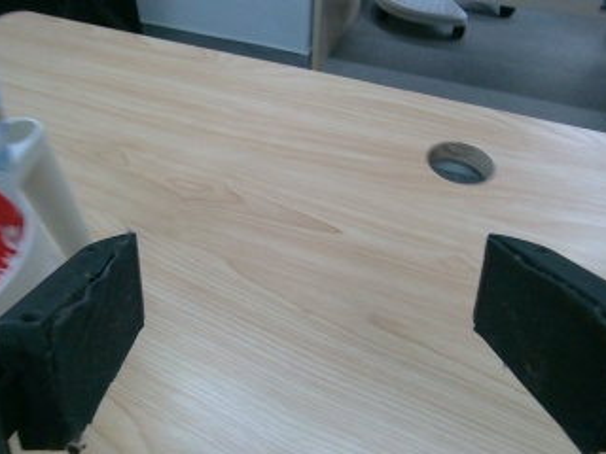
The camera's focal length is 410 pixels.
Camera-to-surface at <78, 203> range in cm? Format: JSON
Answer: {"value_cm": 28.1}
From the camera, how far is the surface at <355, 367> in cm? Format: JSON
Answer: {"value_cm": 21.3}
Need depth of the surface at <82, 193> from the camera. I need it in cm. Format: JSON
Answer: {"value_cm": 28.7}
